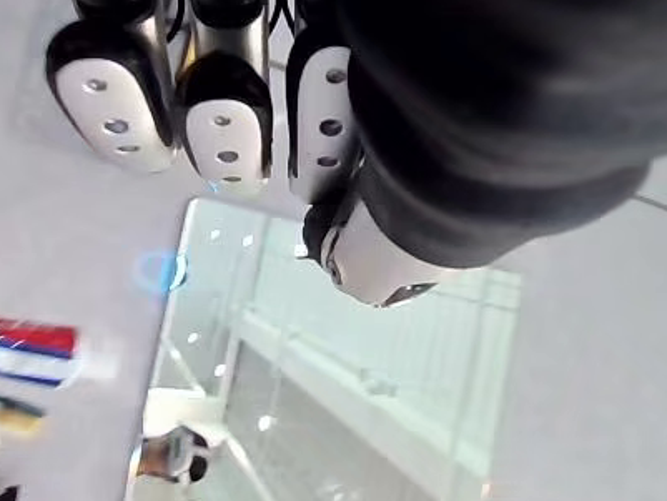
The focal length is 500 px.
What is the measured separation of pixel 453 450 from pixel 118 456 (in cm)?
56.7

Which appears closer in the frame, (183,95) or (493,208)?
(493,208)

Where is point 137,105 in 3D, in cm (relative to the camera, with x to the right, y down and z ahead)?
(-4.0, -3.0, 9.8)

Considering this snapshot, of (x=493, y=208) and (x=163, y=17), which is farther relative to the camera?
(x=163, y=17)

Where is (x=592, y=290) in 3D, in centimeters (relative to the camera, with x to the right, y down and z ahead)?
(46.4, 6.9, 95.1)

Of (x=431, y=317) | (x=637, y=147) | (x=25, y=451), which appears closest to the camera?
(x=637, y=147)

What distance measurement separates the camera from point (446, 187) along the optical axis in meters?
0.067

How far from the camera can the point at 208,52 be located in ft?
0.321

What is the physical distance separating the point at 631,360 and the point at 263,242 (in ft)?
2.497

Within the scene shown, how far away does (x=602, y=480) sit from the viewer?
1.013m

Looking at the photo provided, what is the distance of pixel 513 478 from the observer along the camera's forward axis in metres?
0.897

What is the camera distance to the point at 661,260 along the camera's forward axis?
1.038m

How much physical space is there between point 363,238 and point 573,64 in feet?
0.191

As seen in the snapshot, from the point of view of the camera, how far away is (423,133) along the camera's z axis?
62 mm

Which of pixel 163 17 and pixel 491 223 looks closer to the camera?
pixel 491 223

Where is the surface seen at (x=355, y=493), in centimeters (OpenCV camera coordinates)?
(3.2, 37.8, 82.8)

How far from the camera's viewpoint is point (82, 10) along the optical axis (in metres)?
0.085

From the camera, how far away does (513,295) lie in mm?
945

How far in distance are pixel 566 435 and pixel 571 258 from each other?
0.312m

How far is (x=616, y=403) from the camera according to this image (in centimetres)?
100.8

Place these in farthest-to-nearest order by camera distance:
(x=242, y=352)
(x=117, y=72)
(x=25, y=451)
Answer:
1. (x=242, y=352)
2. (x=25, y=451)
3. (x=117, y=72)

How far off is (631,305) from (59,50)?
1.112 metres

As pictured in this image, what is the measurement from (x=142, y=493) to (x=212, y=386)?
14.9 centimetres
